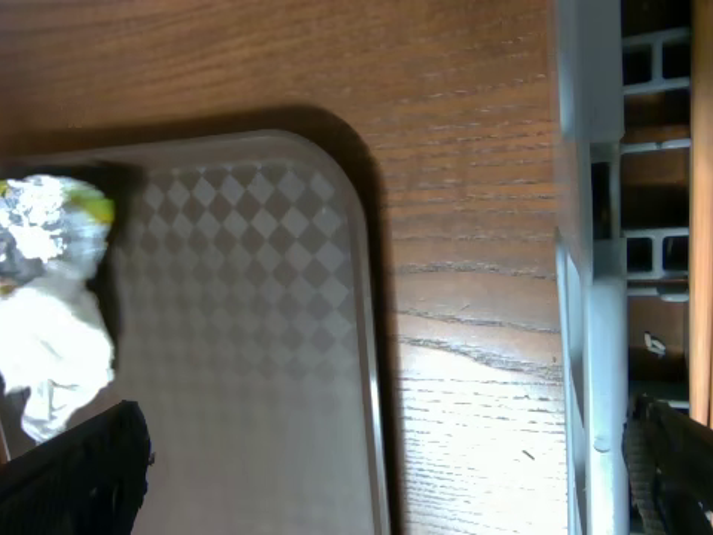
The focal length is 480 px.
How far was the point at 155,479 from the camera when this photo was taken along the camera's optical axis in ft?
1.07

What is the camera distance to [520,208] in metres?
0.20

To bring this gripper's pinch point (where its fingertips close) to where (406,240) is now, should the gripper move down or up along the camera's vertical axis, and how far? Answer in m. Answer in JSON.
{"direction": "up", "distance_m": 0.047}

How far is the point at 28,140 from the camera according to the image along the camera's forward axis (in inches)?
11.99

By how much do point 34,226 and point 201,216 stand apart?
0.10 metres

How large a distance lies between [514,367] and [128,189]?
9.05 inches

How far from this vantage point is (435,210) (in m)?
0.22

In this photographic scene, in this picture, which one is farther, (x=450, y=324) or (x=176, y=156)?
(x=176, y=156)

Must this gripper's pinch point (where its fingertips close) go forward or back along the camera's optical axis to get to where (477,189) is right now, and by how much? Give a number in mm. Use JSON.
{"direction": "forward", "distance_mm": 112}

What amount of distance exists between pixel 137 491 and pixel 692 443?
0.10 metres

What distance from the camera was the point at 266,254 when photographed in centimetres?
25.3

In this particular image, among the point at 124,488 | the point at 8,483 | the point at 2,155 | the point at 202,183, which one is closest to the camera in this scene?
the point at 8,483

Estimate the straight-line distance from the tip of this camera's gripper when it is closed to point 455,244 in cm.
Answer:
13.5

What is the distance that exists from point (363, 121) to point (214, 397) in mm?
182

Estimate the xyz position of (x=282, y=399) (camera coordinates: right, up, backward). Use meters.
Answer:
(-0.040, -0.073, -0.270)

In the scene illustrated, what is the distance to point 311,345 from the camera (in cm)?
25.5

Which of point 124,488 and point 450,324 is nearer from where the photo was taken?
point 124,488

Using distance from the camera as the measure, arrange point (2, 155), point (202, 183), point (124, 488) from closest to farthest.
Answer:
point (124, 488)
point (202, 183)
point (2, 155)

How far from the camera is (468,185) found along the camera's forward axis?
0.21m

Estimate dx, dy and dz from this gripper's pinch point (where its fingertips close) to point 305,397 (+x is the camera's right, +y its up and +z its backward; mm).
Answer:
(-31, -36, -169)

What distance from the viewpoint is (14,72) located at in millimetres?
297

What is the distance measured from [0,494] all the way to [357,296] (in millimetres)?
178

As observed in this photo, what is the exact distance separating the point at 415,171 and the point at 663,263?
0.345 ft

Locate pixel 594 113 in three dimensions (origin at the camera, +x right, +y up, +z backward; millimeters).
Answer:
(48, 31, -95)

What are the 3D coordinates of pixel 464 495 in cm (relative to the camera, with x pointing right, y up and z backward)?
(5.5, -11.6, -24.3)

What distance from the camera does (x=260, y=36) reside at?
0.23 m

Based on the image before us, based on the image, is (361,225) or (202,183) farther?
(202,183)
